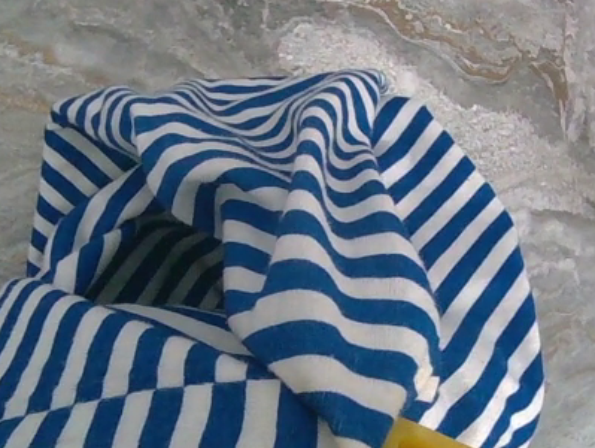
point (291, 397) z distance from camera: 0.078 m
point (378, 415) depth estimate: 0.074 m
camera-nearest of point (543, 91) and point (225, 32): point (225, 32)
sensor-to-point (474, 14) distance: 0.290 m
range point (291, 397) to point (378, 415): 0.012 m
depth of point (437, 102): 0.281 m
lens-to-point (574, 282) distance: 0.308 m
